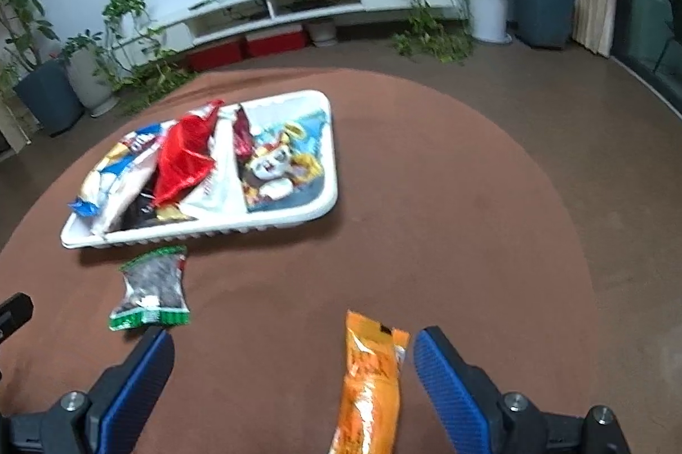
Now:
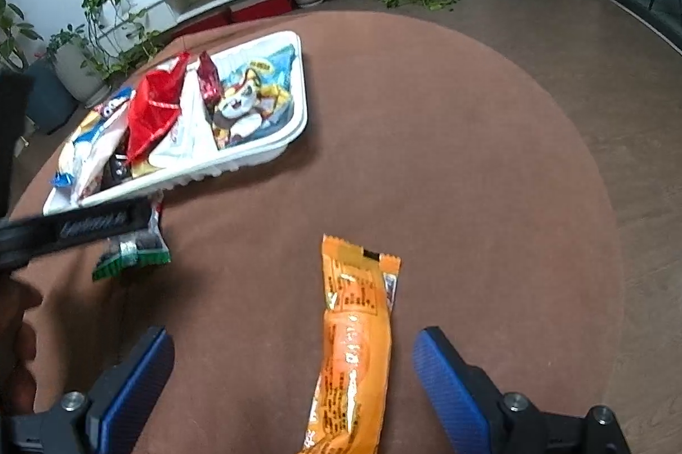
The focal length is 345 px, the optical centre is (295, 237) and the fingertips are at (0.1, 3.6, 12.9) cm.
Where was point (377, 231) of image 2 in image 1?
[392, 306]
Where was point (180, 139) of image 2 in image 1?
[212, 192]
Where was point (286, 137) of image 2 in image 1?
[316, 210]
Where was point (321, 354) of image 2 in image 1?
[338, 410]
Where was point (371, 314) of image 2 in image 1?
[385, 382]
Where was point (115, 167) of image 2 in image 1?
[140, 205]
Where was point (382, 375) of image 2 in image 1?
[391, 431]
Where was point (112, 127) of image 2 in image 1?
[142, 166]
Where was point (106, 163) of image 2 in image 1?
[133, 201]
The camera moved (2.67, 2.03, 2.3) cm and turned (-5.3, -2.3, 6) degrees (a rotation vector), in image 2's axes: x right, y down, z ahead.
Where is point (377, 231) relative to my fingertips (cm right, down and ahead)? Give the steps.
Match in image 1: (392, 306)
Lens distortion: too large to triangulate
Depth ≈ 18.1 cm
Right of the camera = (x - centre x) × depth / focal length = (377 - 295) × 18.1 / 345 = 4.3 cm
Down from the camera = (y - centre y) × depth / focal length = (231 - 237) × 18.1 / 345 = -0.3 cm
Offset = (right, down, depth) - fingertips = (4.3, -0.3, 18.1) - (0.1, 3.6, 12.9) = (4.2, -3.9, 5.2) cm
Between the fingers? no
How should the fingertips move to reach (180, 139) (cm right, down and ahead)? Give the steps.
Match in image 1: (212, 192)
Lens distortion: too large to triangulate
Depth ≈ 23.7 cm
Right of the camera ≈ -8.5 cm
Down from the camera ≈ -7.2 cm
Offset = (right, down, depth) - fingertips = (-8.5, -7.2, 23.7) - (0.1, 3.6, 12.9) = (-8.6, -10.8, 10.8) cm
Between the fingers? no
